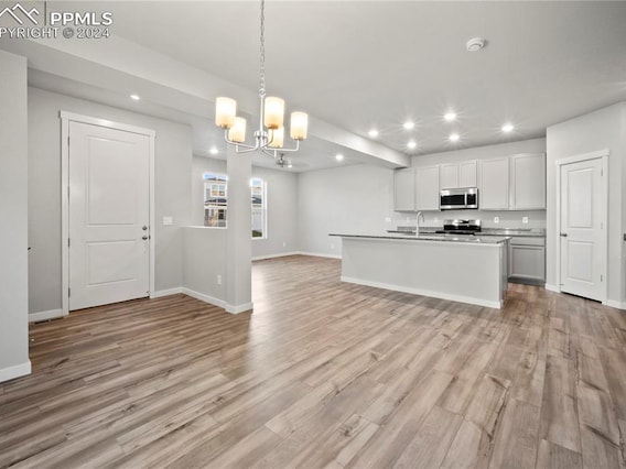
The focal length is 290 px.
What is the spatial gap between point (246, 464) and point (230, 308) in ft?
8.26

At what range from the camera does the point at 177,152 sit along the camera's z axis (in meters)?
4.94

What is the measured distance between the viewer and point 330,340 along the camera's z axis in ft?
9.50

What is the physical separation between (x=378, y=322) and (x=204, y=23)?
335cm

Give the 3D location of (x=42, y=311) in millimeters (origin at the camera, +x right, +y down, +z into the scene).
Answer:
(-3296, 937, 3748)

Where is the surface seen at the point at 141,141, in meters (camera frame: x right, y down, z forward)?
(-2.56, -1.40, 4.52)

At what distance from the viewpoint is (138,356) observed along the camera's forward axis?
270 cm

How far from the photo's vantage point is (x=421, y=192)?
267 inches

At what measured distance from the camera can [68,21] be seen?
2.33 meters

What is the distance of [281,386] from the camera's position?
213 centimetres

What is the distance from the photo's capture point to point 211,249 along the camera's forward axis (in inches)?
171

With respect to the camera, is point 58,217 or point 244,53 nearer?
point 244,53

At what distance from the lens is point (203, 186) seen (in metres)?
7.51

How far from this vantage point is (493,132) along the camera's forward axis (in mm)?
5160

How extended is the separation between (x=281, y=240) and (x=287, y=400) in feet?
24.8

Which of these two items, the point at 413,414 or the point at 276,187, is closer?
the point at 413,414

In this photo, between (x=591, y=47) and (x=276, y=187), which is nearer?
(x=591, y=47)

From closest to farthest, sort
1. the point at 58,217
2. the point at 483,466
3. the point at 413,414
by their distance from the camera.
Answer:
the point at 483,466, the point at 413,414, the point at 58,217

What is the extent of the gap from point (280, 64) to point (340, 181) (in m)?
5.93

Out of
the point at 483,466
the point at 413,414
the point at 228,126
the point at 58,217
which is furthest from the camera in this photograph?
the point at 58,217

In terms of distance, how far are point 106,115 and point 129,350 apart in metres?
3.30

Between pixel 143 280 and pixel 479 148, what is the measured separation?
22.7 feet

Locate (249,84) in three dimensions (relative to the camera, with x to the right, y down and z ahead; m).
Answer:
(-0.72, -1.73, 3.39)
